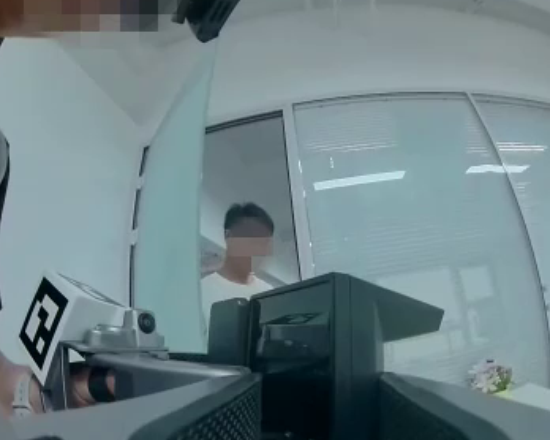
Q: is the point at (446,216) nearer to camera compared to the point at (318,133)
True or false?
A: True
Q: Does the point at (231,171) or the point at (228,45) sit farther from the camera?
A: The point at (228,45)
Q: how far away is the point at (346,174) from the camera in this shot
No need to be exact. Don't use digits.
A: Four feet
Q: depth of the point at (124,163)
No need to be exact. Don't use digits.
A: Four feet
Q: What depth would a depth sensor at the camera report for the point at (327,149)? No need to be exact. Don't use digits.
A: Four feet
